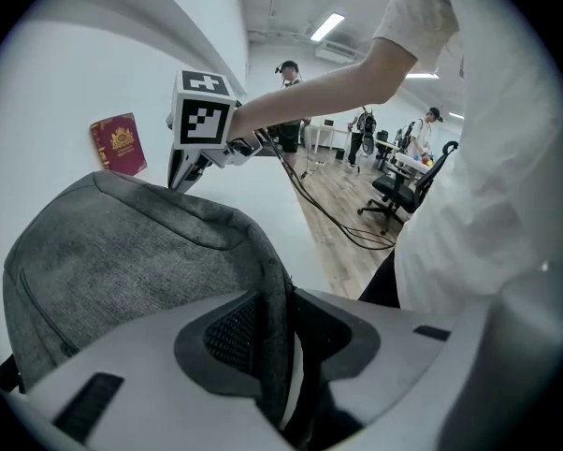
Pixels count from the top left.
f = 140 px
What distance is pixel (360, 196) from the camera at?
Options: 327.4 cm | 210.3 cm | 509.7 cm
210.3 cm

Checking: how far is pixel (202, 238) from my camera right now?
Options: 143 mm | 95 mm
143 mm

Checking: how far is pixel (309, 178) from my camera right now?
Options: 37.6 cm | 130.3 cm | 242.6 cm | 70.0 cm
242.6 cm

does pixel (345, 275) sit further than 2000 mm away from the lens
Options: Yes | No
No

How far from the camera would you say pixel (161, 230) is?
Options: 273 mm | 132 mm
132 mm

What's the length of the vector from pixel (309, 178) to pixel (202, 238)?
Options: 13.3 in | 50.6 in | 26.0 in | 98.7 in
98.7 in

